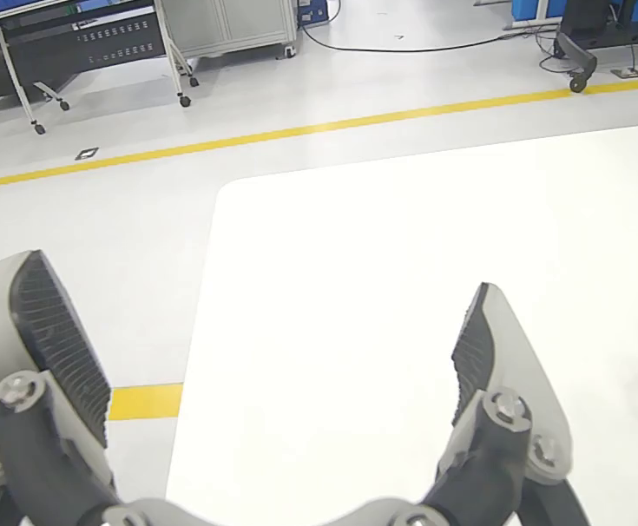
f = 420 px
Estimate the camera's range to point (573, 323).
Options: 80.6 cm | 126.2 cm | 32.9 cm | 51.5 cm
32.9 cm
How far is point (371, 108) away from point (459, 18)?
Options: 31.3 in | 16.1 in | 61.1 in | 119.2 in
61.1 in
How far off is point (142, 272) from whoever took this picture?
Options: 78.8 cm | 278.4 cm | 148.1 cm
148.1 cm
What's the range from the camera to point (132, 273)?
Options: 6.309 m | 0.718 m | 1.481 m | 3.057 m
1.481 m
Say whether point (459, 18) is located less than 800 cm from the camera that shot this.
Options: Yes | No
Yes
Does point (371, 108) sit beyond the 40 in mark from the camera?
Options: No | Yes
Yes
